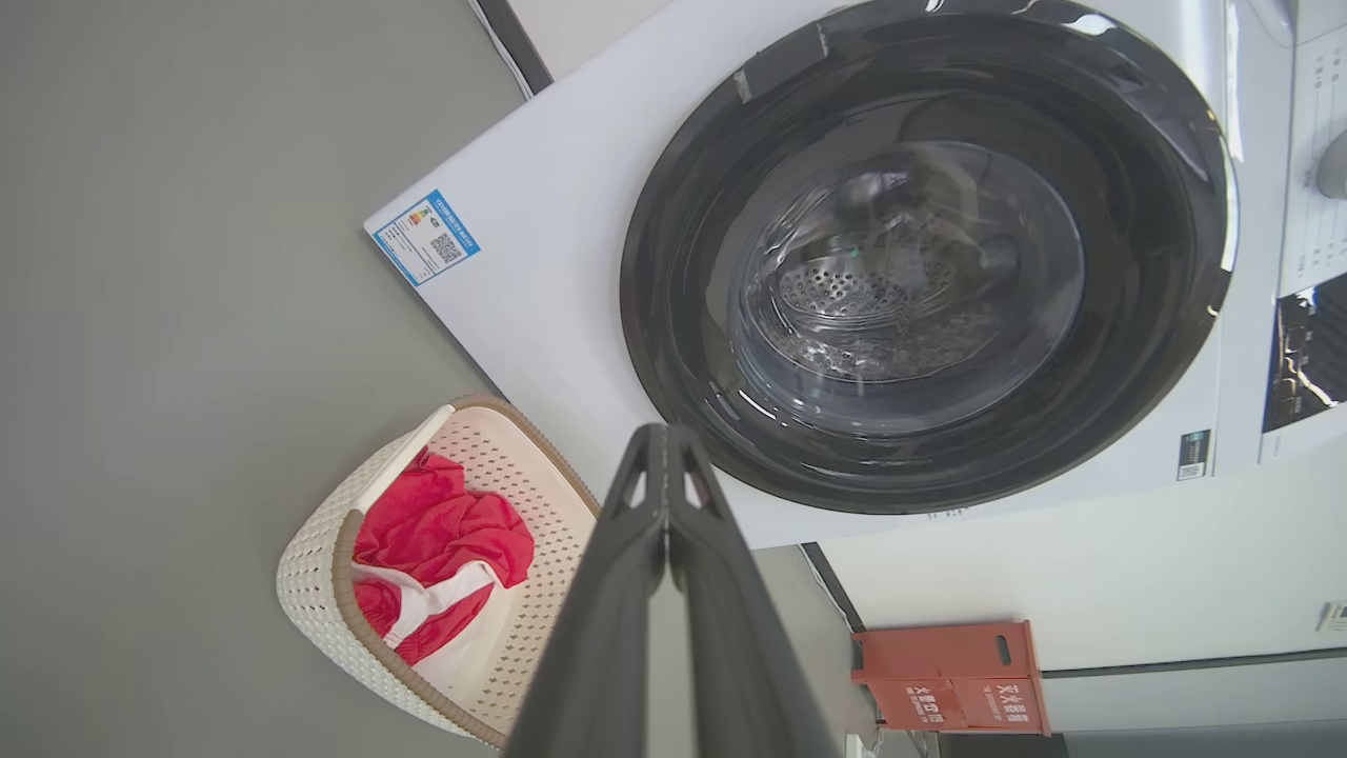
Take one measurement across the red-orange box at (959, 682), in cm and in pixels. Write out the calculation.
True size ≈ 44.7 cm
Opposite edges: (869, 688), (1040, 677)
Size in the image = √((1040 - 869)² + (688 - 677)²) = 171 px
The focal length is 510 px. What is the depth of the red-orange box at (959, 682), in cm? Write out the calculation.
Distance = focal length × true size / size in the image = 510 × 44.7 / 171 = 133.3 cm
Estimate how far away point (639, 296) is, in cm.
47.3
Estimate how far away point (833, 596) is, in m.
1.522
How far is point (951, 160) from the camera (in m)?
0.373
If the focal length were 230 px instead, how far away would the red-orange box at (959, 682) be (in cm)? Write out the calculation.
Distance = focal length × true size / size in the image = 230 × 44.7 / 171 = 60.1 cm
